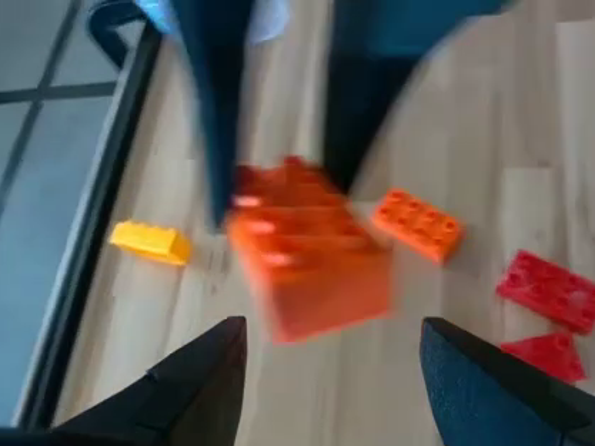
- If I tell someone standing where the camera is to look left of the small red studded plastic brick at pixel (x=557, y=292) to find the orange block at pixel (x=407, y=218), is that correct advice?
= yes
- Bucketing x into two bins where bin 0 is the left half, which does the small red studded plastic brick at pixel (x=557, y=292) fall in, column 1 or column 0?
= column 1
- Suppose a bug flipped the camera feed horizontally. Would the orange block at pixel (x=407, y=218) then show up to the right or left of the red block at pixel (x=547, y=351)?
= right
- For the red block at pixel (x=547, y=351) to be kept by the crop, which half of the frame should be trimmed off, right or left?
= left
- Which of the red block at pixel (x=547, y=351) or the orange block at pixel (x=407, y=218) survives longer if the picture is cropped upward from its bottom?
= the orange block
